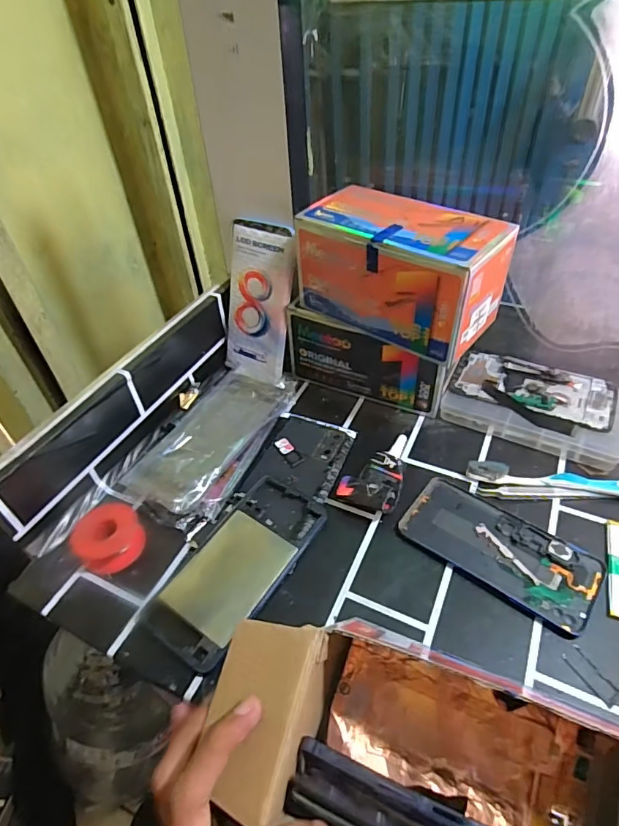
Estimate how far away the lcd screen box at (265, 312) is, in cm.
53.9
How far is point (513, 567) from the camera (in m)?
0.397
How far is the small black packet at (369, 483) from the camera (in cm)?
44.1
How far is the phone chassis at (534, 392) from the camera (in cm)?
49.4
